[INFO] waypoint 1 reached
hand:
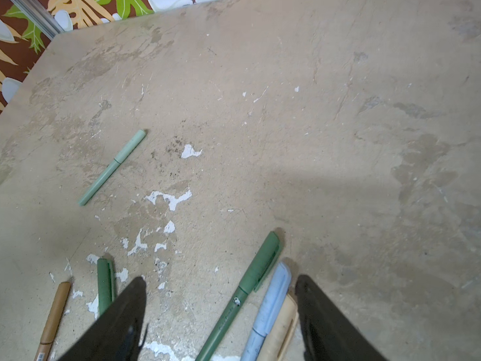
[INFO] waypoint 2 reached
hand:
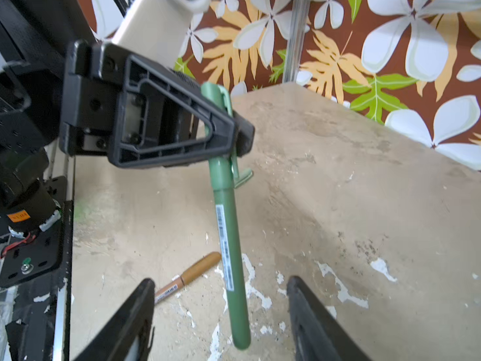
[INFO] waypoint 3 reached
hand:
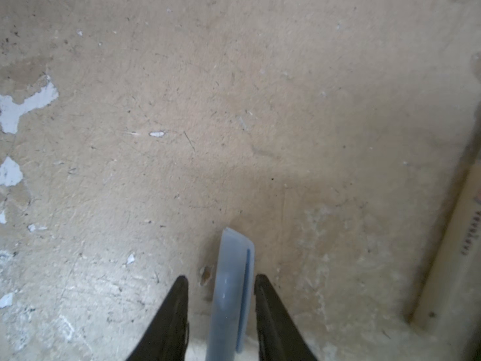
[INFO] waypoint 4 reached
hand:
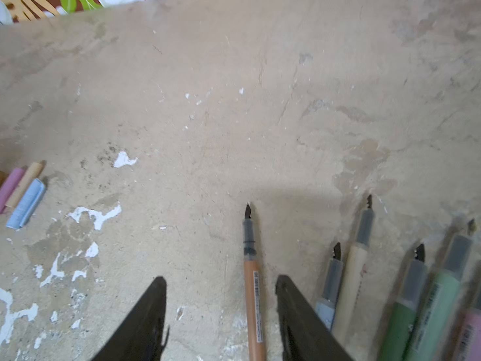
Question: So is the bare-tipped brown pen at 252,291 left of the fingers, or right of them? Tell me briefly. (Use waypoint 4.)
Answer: Looks like right.

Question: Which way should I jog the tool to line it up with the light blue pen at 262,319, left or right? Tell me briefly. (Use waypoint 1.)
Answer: It's right for the light blue pen at 262,319.

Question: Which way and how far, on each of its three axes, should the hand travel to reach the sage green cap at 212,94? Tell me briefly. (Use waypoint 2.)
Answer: Travel 0 cm to the left, 6 cm up and 7 cm forward.

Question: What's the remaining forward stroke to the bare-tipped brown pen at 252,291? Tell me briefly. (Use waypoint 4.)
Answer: It's 5 cm.

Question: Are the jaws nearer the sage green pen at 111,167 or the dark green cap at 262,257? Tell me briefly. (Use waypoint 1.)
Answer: The nearer one: the dark green cap.

